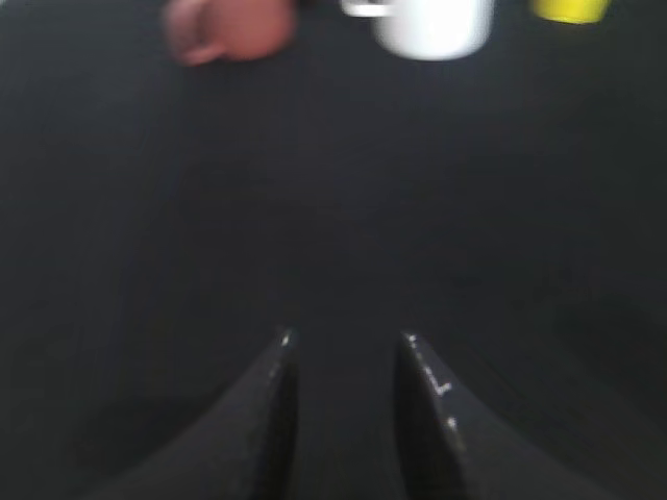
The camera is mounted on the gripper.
jaw tips to the white cup forward along the approach axis	13 inches.
side shift to align with the white cup	3 inches right.
the white cup vertical displacement from end effector boresight, wrist camera	3 inches up.
